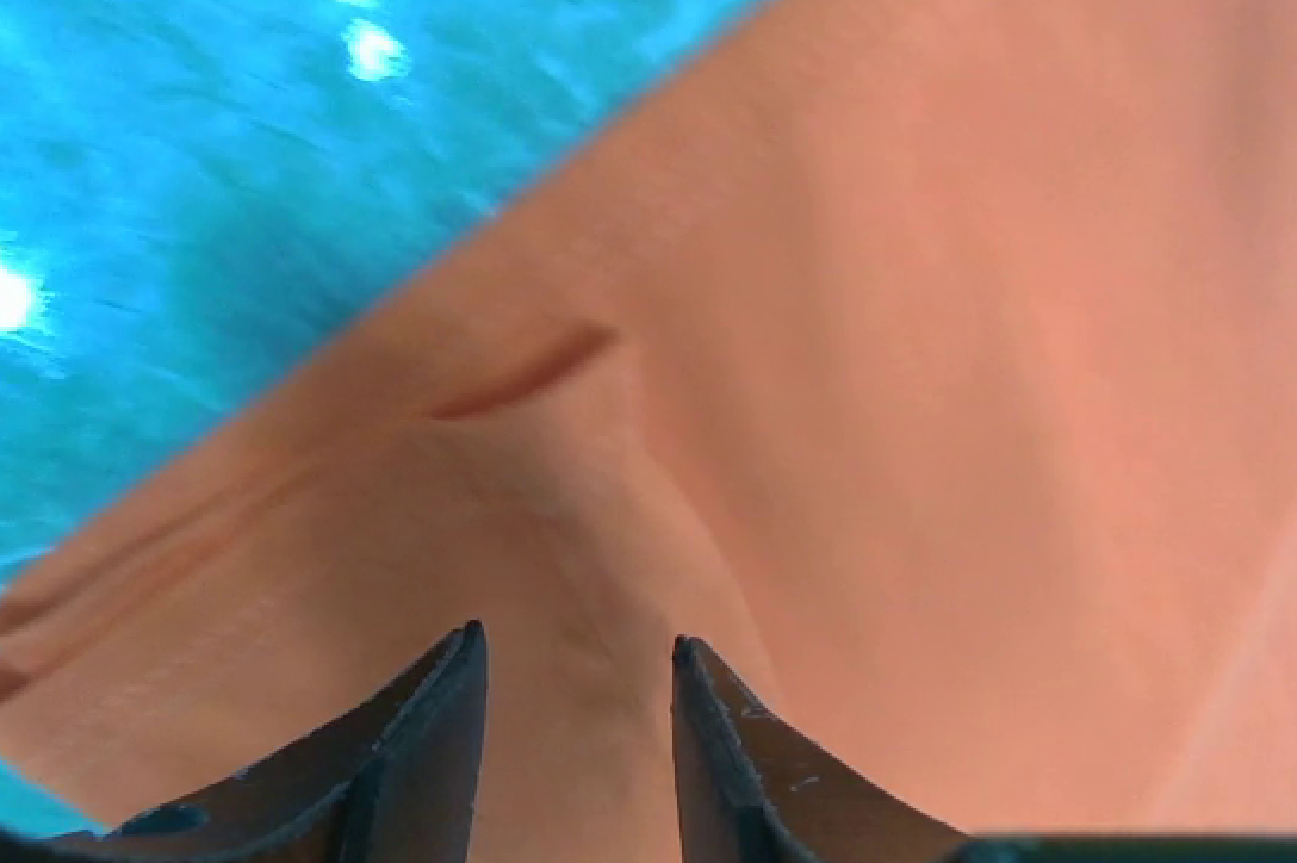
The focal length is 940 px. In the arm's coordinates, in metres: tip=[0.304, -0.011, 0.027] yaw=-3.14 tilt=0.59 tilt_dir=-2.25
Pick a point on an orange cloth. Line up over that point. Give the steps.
Orange cloth: at (928, 363)
Going straight down, the gripper lands at: (541, 602)
Gap right in the image ≈ 0.074 m
Gap up in the image ≈ 0.037 m
Image right, in the arm's axes = (cos(yaw), sin(yaw)) = (cos(-3.14), sin(-3.14)) = (-1.000, -0.002)
Image up, in the arm's axes = (-sin(yaw), cos(yaw)) = (0.002, -1.000)
Move = gap right × image right + gap up × image up = 0.074 × (-1.000, -0.002) + 0.037 × (0.002, -1.000) = (-0.074, -0.037) m
Goal = tip + move = (0.304, -0.011) + (-0.074, -0.037) = (0.230, -0.048) m
Distance to move = √((-0.074)² + (-0.037)²) = 0.083 m
Lined up before moving (within 0.02 m)? 0.083 ≥ 0.02, so no
